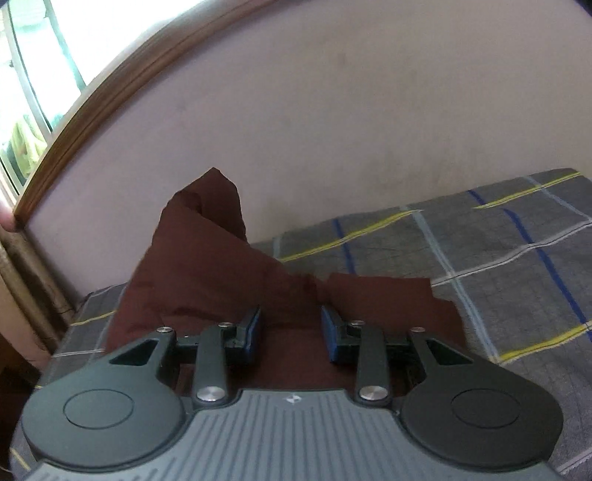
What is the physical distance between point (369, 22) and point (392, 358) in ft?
1.264

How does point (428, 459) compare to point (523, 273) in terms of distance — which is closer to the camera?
point (428, 459)

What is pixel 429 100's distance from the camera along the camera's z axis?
0.312 meters

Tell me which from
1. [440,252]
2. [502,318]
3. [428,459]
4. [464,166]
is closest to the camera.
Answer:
[428,459]

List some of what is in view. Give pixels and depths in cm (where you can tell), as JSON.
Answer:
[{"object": "grey plaid bedsheet", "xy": [481, 259], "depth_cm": 22.5}, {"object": "pale wall", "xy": [333, 130], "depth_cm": 36.1}, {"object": "maroon cloth", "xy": [207, 266]}]

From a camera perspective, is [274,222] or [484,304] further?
[274,222]

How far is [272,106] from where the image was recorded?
0.351 m

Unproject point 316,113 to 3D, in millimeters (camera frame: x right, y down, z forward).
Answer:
(25, -190, 350)

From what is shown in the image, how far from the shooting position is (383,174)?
390mm

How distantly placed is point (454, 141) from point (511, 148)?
11.1 cm

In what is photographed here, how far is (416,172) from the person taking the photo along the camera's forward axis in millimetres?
379

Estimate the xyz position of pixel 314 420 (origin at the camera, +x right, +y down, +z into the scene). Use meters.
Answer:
(0.003, 0.035, 0.049)

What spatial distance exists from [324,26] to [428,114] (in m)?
0.189

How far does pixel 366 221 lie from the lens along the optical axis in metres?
0.354

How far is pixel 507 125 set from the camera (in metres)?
0.303

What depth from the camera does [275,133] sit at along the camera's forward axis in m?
0.376

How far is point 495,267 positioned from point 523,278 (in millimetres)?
31

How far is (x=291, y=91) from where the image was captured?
33.5cm
